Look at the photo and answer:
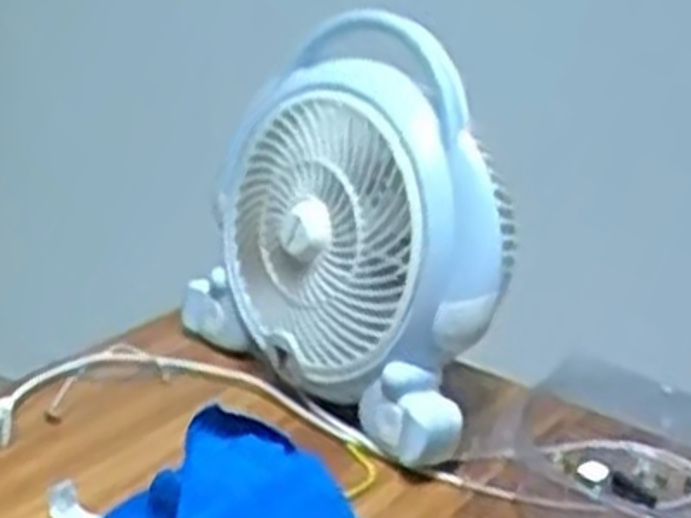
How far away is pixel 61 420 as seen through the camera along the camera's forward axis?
86.2 cm

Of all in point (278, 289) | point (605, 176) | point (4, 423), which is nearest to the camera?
point (605, 176)

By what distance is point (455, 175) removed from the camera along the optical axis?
2.723ft

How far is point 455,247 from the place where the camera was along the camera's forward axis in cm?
81.2

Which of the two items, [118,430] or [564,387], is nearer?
[118,430]

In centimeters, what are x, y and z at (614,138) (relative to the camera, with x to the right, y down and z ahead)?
(14.0, -6.3, 66.4)

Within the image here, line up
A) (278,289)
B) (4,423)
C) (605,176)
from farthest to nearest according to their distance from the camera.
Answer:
(278,289) → (4,423) → (605,176)

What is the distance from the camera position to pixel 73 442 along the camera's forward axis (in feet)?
2.708

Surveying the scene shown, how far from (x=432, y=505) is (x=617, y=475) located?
12.7 centimetres

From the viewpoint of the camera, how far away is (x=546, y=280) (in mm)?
846

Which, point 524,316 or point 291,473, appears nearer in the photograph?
point 291,473

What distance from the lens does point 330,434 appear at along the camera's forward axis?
0.861 m

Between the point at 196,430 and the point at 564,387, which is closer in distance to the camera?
the point at 196,430

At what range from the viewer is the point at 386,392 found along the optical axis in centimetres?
83.1

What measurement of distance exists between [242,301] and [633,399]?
0.945ft

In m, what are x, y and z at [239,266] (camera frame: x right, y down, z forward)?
(-0.079, 0.006, 0.933)

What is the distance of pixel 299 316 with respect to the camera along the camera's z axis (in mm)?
881

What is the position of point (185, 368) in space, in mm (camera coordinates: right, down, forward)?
(-117, 81, 921)

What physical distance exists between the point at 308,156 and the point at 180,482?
0.868ft

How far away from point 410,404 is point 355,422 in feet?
0.183

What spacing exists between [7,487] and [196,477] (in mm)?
136

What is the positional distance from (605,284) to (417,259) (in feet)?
0.395

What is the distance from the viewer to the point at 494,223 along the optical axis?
0.828 m
